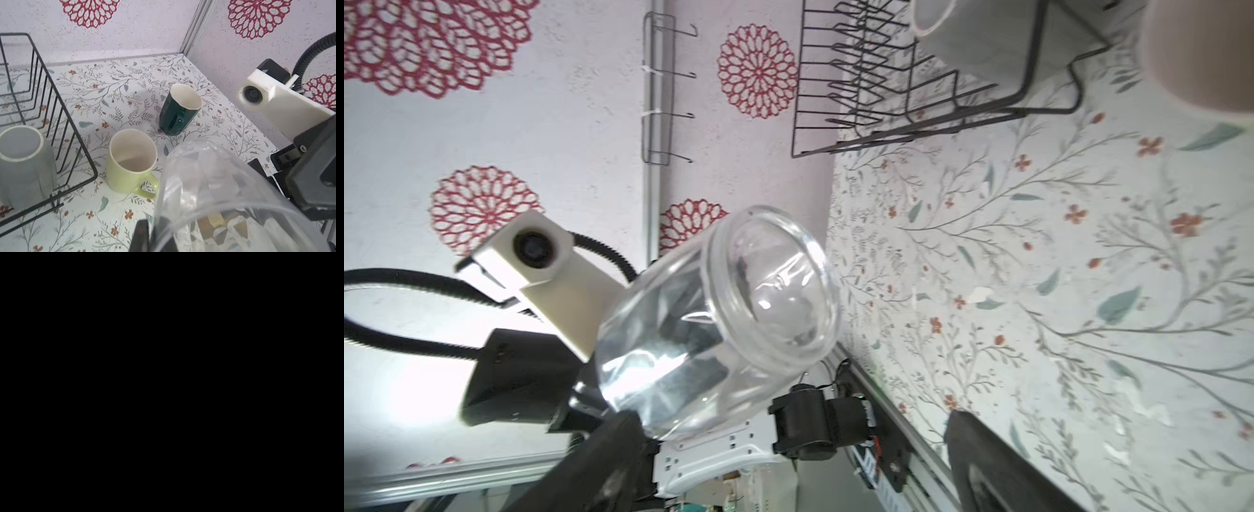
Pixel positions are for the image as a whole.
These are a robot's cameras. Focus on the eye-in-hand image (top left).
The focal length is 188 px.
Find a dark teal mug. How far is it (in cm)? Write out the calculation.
Position in the image: (179, 114)
Endpoints: (163, 104), (194, 117)
Size in pixels = √((194 − 163)² + (117 − 104)²) = 34 px
True size ≈ 7.8 cm
Distance from the camera = focal length × true size ÷ size in pixels = 188 × 7.8 ÷ 34 = 43.1 cm
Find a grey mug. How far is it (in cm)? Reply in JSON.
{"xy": [24, 165], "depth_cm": 23.1}
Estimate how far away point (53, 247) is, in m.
0.285
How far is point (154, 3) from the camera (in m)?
0.636
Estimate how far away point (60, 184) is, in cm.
34.5
